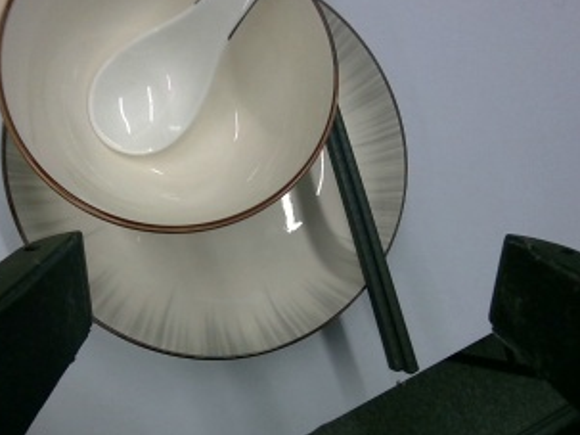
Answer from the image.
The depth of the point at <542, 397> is 1133 millimetres.
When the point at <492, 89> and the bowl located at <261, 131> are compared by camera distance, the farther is the point at <492, 89>.
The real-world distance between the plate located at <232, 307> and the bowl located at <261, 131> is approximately 85 millimetres.
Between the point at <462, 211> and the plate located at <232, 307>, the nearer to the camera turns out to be the plate located at <232, 307>.
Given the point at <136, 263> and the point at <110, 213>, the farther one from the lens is the point at <136, 263>.
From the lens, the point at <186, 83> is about 174 millimetres away.
